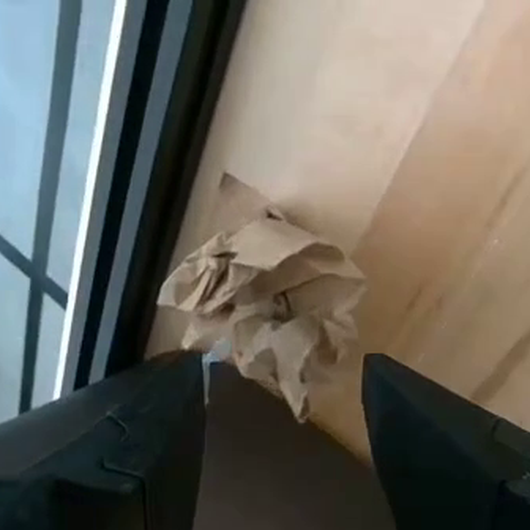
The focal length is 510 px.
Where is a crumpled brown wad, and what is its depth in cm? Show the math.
Location: (268, 308)
Opposite edges: (193, 253), (349, 351)
Apparent size = √((349 − 193)² + (351 − 253)²) = 184 px
Real size ≈ 4.4 cm
Depth = focal length × real size / apparent size = 510 × 4.4 / 184 = 12.2 cm
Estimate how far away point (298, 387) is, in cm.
11.9
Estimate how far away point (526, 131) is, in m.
0.099
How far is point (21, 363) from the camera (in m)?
1.907
